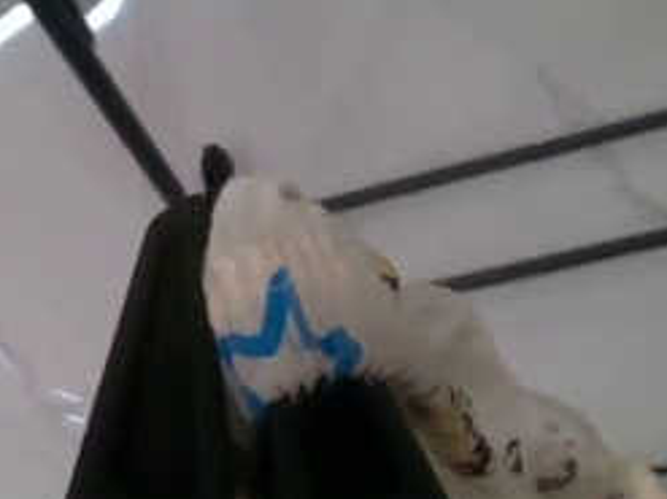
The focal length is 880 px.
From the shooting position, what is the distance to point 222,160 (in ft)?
3.773

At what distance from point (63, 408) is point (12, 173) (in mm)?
386

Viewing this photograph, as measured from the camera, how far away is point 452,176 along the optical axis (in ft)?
3.645

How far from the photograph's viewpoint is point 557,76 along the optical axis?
1162 mm

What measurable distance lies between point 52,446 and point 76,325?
0.534 feet

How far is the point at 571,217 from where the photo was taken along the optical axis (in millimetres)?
1069

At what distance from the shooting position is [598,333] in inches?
39.54

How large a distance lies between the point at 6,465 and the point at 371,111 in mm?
653

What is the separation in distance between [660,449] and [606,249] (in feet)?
0.726

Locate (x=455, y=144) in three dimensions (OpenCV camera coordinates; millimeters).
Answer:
(145, -130, 1143)

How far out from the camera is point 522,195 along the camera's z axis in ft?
3.576

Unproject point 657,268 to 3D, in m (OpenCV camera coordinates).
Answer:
(0.337, 0.021, 1.028)

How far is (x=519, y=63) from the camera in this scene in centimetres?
118.0

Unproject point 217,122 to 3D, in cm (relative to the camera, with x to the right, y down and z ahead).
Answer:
(-16.2, -17.7, 121.8)

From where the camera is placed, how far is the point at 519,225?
1.075m

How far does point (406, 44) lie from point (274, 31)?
19.0 centimetres

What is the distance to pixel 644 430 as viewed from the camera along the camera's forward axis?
3.124 ft
